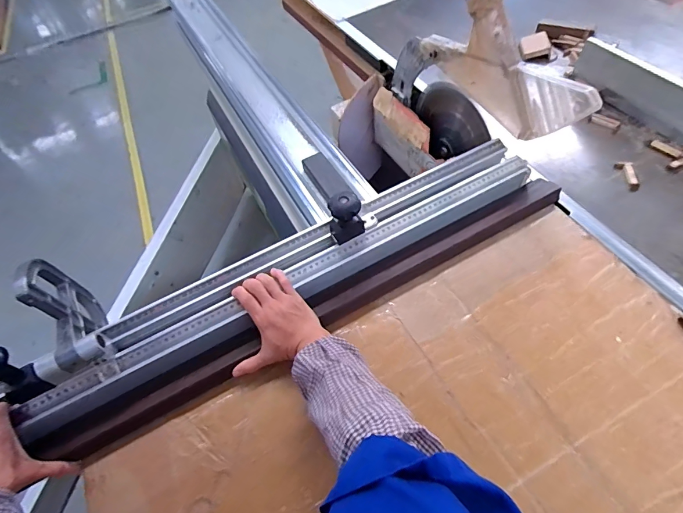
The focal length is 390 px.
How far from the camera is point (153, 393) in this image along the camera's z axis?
0.553m

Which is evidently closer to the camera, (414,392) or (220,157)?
(414,392)

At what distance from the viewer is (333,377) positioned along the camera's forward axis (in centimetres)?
42.0

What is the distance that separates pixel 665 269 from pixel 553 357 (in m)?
0.249

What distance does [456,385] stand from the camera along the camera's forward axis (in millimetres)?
528

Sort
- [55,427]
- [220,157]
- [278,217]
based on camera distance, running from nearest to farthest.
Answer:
[55,427] → [278,217] → [220,157]

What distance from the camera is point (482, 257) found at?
24.80 inches

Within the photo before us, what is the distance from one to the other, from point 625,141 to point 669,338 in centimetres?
42.1

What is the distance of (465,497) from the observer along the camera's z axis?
28.5 centimetres

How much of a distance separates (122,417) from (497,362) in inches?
20.67

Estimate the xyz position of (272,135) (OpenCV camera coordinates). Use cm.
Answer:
(-18.6, -32.4, 103.7)

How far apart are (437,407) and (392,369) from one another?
0.078 metres

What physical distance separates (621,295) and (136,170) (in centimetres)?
214.3

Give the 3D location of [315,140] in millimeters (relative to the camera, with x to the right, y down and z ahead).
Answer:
(-71, -312, 1042)

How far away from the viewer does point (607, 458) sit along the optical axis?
47.3 cm

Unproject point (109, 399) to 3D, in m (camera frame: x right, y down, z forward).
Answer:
(-0.330, 0.203, 0.551)

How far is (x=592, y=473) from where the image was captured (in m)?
0.466

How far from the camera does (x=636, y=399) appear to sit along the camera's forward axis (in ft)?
1.652

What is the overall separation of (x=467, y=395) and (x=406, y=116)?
67.9cm

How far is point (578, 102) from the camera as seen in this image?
0.572 meters

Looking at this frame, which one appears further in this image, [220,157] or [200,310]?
[220,157]

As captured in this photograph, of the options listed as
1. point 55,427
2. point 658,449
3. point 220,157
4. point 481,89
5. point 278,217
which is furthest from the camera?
point 220,157
